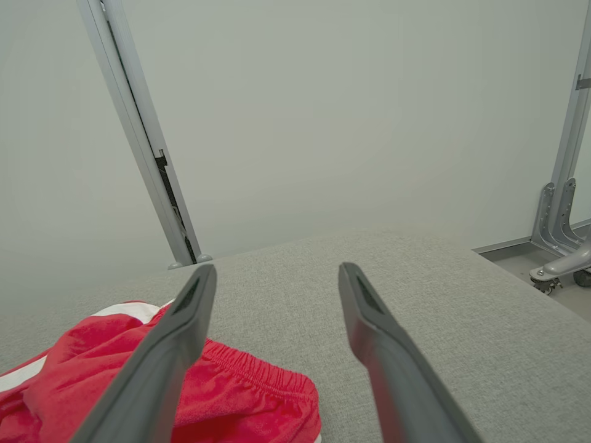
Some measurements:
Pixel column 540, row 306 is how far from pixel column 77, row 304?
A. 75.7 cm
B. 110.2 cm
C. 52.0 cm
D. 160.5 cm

C.

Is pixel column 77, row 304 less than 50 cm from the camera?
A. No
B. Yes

B.

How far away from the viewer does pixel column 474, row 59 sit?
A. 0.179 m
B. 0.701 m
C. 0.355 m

B.

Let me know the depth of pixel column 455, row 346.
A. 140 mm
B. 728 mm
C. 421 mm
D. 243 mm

D.

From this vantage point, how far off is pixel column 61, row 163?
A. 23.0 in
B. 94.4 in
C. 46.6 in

A.

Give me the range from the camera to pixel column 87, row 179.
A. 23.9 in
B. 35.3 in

A.

